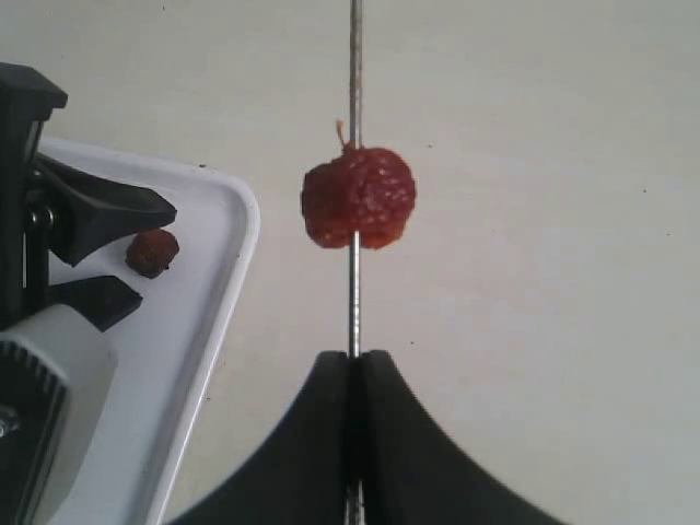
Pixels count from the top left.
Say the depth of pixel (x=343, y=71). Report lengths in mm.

312 mm or so.

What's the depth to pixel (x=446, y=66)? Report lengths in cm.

Approximately 30.3 cm.

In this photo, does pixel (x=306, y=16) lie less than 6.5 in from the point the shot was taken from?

Nope.

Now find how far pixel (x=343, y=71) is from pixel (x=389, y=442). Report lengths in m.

It comes to 0.265 m.

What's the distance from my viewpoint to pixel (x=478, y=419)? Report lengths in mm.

I'd say 240 mm.

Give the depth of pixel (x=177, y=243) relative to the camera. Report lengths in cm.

Approximately 27.9 cm.

